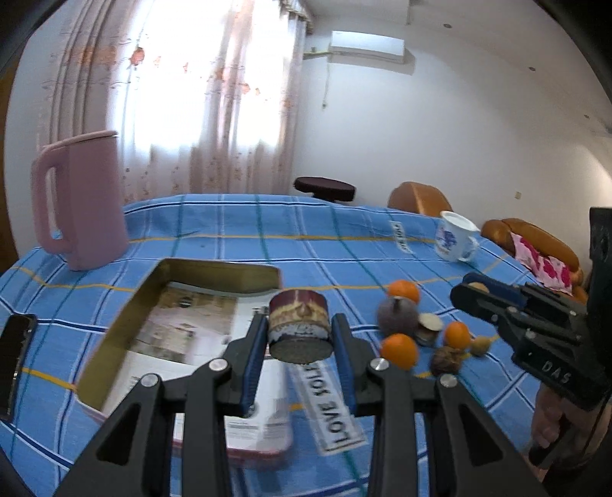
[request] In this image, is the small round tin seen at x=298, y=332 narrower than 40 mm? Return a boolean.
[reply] True
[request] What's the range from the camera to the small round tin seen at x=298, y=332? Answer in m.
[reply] Roughly 0.103 m.
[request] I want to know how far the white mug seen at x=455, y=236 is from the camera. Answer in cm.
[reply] It's about 44.0 cm away.
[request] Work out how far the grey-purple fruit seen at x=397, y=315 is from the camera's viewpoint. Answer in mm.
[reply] Somewhere near 227 mm.
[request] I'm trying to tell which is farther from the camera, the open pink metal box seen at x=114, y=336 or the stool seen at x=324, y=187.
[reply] The farther one is the stool.
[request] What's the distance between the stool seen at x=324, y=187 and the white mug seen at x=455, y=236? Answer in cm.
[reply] Somewhere around 172.9 cm.
